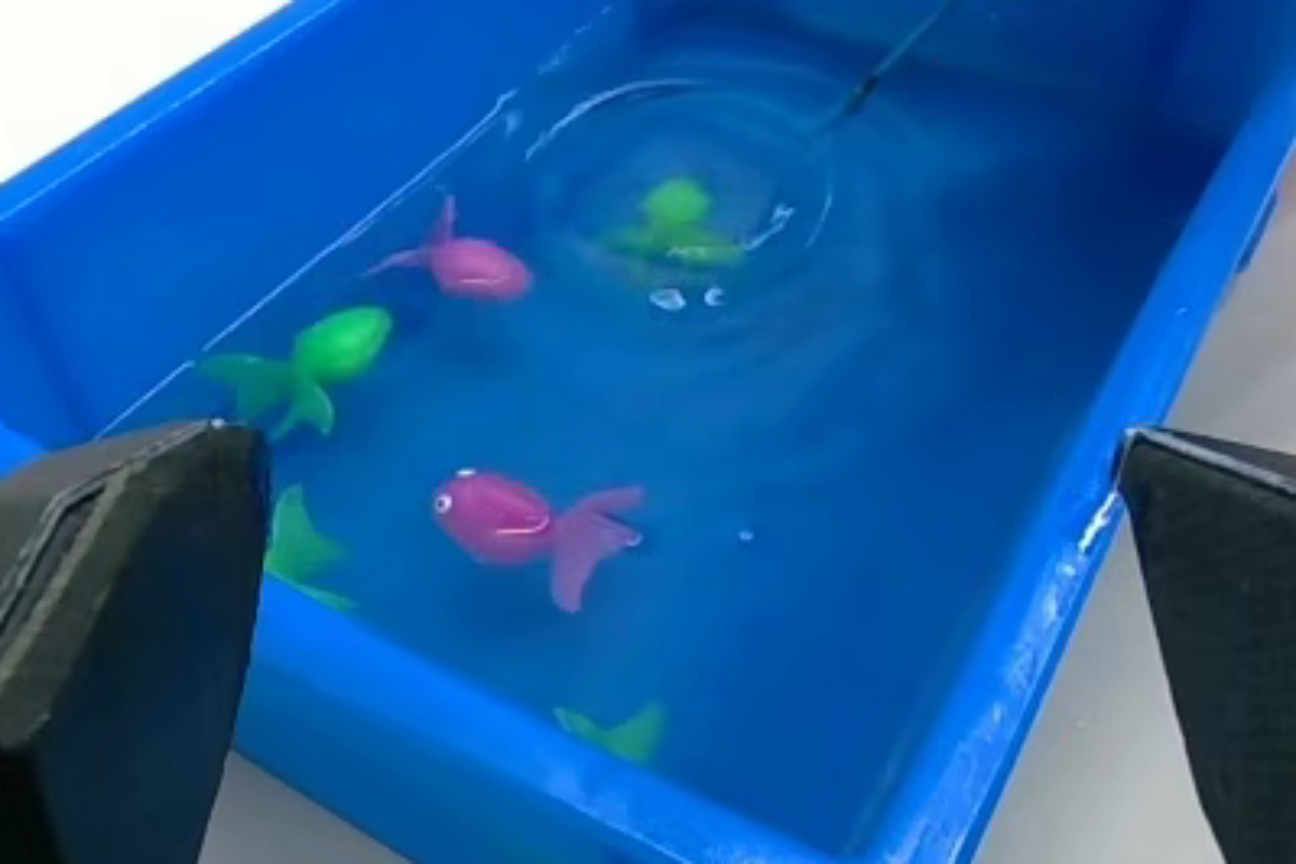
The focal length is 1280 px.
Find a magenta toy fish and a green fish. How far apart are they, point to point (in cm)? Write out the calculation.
Magenta toy fish: at (501, 518), depth ≈ 23.3 cm
Green fish: at (336, 352), depth ≈ 26.4 cm
Difference across the image ≈ 5.1 cm
Depth difference = 26.4 − 23.3 = 3.1 cm
Total distance = √(difference across the image² + depth difference²) = √(5.1² + 3.1²) = 6.0 cm
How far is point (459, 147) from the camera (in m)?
0.313
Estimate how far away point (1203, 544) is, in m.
0.088
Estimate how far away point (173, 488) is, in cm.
7.6
